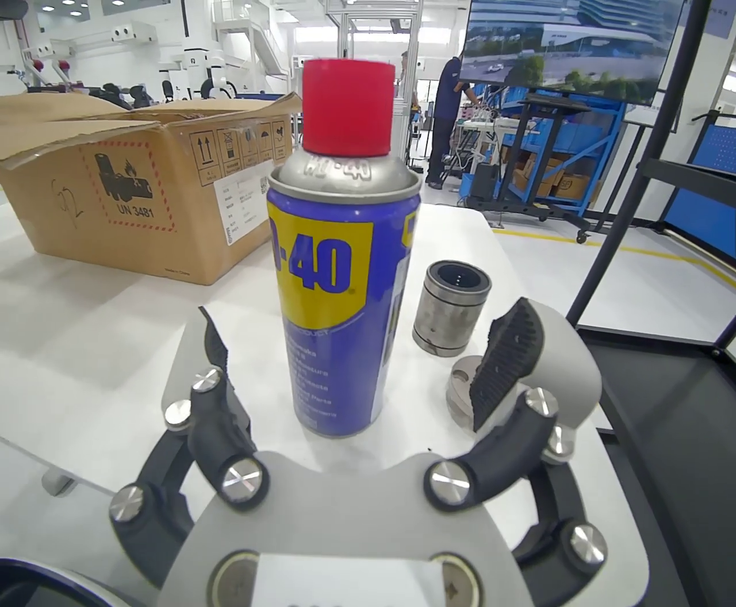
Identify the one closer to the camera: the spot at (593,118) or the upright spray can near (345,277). upright spray can near (345,277)
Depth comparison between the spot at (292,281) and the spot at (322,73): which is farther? spot at (292,281)
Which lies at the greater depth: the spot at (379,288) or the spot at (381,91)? spot at (379,288)
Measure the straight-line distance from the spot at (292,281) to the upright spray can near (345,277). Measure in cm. 2.2
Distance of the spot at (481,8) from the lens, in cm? 173.1
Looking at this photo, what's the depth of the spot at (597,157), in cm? 242.2
